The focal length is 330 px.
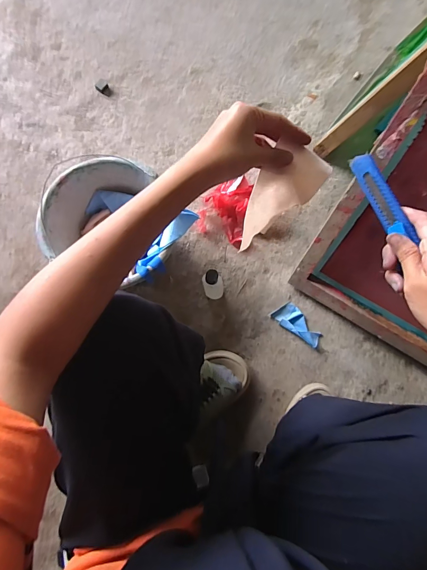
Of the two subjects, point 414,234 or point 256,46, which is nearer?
point 414,234

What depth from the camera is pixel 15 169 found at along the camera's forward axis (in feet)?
2.619

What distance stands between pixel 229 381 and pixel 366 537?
34.2cm

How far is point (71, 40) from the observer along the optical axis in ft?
2.910

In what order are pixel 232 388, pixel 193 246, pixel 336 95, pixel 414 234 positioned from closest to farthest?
pixel 414 234
pixel 232 388
pixel 193 246
pixel 336 95

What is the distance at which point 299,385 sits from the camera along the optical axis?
2.197ft

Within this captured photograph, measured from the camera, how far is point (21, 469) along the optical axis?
0.184 metres

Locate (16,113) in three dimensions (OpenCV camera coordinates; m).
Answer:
(-0.490, -0.426, 0.830)

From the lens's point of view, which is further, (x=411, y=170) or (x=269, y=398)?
(x=269, y=398)

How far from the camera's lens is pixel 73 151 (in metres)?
0.810

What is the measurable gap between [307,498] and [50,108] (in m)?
0.971

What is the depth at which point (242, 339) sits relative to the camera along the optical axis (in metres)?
0.695

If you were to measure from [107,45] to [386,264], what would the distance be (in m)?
0.939

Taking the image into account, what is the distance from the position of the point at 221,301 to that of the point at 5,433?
546 millimetres

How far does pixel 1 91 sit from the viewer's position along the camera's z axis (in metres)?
0.848

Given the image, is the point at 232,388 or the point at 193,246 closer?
the point at 232,388

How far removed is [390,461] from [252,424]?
0.375 m

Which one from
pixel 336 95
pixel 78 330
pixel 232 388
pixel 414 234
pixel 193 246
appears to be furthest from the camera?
pixel 336 95

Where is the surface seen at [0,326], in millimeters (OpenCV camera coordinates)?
(-155, 30, 242)

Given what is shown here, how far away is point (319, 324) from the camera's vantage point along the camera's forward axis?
2.298ft

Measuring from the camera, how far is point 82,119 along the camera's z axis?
0.833 m

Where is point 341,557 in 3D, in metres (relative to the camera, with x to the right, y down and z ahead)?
(0.120, 0.256, 0.314)

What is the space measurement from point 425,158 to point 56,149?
0.778 metres
